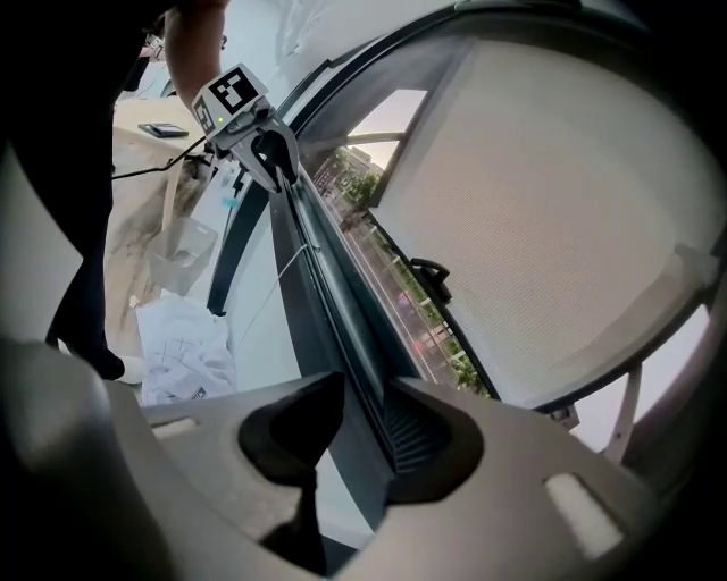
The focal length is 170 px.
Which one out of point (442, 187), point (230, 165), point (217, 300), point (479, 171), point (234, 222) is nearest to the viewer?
point (479, 171)

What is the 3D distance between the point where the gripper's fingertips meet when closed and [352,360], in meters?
0.02

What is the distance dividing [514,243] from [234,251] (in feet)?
2.91

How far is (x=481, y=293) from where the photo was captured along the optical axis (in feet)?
1.17

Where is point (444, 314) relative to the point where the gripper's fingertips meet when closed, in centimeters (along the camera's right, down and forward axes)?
(21.2, 1.5, 30.9)

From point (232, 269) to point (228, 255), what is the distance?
0.251 feet

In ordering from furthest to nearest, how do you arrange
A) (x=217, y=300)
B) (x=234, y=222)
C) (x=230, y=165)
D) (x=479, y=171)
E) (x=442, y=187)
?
(x=230, y=165) > (x=217, y=300) > (x=234, y=222) > (x=442, y=187) > (x=479, y=171)

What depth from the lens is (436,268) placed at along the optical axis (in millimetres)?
408

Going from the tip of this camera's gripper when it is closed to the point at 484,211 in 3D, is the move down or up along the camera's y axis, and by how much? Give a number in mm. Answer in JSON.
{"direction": "up", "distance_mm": 233}

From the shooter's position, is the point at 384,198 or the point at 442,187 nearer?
the point at 442,187

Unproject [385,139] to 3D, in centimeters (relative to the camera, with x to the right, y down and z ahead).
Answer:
(6.7, -48.4, 44.9)

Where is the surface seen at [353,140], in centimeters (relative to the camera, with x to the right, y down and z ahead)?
(-3.3, -44.9, 42.3)

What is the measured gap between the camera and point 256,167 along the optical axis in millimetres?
196

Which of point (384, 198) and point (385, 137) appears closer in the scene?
point (385, 137)

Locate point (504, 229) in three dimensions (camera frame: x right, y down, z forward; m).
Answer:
(0.306, -0.129, 0.303)

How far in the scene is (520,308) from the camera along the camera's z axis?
285mm

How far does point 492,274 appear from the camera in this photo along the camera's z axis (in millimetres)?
335

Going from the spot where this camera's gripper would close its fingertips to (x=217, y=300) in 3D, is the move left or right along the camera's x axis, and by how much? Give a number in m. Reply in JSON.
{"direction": "left", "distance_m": 0.731}

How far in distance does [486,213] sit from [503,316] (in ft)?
0.77

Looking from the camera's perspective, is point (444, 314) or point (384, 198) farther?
point (384, 198)

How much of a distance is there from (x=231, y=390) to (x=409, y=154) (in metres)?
1.13

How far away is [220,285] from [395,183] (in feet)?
2.83

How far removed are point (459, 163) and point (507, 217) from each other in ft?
0.63

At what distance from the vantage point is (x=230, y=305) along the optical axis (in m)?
0.71

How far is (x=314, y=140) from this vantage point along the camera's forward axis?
1.237ft

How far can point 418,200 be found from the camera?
0.48 m

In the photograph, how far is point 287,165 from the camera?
0.23m
